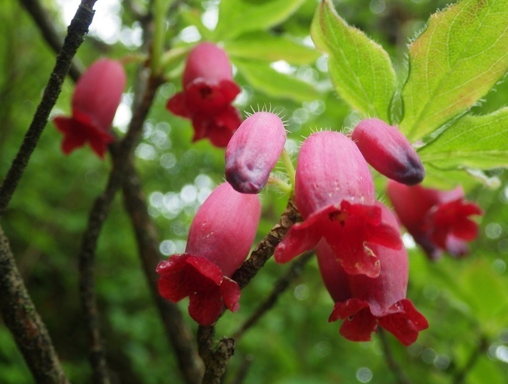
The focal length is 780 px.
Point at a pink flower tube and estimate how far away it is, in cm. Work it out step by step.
Pixel: (337, 205)
Opposite edges: (317, 132), (355, 273)
Apparent span = √((355 − 317)² + (273 − 132)²) = 146 px
Physical span ≈ 1.5 cm
Distance = focal length × physical span / apparent span = 780 × 1.5 / 146 = 8.0 cm
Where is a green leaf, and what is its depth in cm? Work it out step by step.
Pixel: (270, 49)
Opposite edges: (224, 44), (318, 55)
Apparent span = √((318 − 224)² + (55 − 44)²) = 95 px
Physical span ≈ 1.6 cm
Distance = focal length × physical span / apparent span = 780 × 1.6 / 95 = 13.1 cm
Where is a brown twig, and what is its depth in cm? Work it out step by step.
Pixel: (267, 245)
Opposite edges: (238, 284), (295, 206)
Apparent span = √((295 − 238)² + (284 − 206)²) = 97 px
Physical span ≈ 1.0 cm
Distance = focal length × physical span / apparent span = 780 × 1.0 / 97 = 8.0 cm
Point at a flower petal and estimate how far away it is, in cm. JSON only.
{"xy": [186, 276], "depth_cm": 8.7}
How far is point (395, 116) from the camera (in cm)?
10.0
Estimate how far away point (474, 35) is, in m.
0.089
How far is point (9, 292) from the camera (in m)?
0.083
